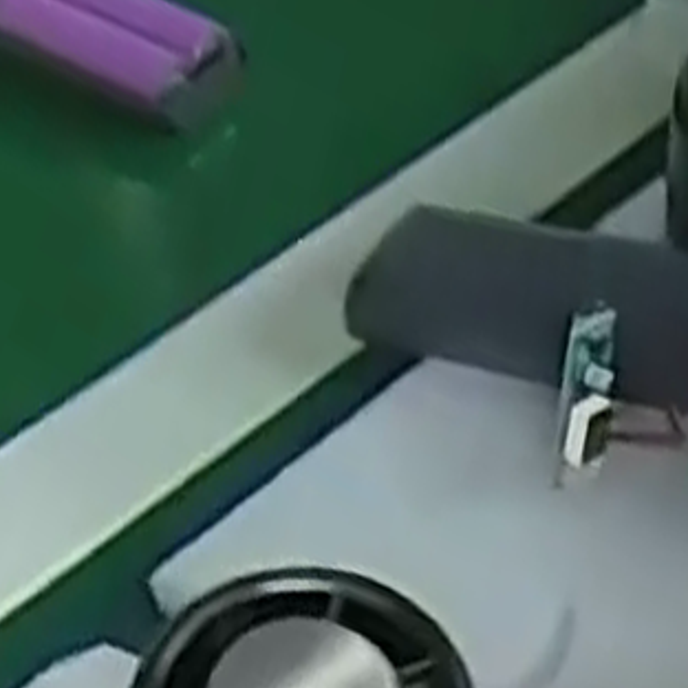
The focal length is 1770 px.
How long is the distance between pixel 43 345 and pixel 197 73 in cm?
11.1

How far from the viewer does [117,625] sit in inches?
14.49

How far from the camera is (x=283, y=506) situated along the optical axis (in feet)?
1.25

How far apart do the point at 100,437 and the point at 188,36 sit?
0.14m

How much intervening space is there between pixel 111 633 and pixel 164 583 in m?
0.01

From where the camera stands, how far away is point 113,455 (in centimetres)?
42.2

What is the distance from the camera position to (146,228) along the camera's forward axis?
53.6 cm

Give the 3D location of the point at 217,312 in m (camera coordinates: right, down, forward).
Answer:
(-0.032, -0.008, 0.448)

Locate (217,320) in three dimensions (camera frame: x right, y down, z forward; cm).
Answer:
(-3.2, -0.6, 44.7)

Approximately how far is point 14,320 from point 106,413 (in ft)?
0.49

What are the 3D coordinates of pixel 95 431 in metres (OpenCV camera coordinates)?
(-0.059, 0.021, 0.426)

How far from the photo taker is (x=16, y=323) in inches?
22.33

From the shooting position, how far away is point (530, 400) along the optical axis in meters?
0.38

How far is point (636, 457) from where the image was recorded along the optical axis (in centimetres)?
37.8

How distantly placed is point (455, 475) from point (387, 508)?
0.053ft

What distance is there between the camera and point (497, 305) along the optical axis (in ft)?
1.30

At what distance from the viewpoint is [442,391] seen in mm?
391

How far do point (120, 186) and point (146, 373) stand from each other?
0.11 metres
